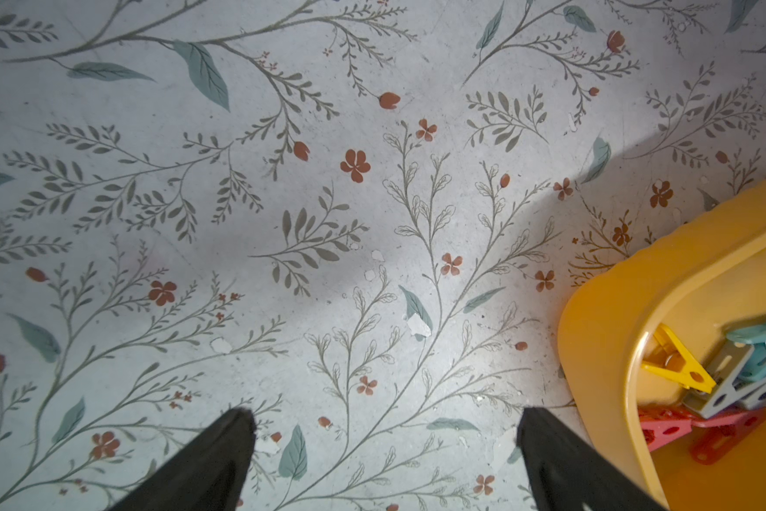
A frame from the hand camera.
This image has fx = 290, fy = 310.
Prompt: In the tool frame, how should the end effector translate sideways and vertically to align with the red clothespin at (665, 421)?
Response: Right: 0.165m / down: 0.078m.

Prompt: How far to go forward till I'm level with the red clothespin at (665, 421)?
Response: 0.057m.

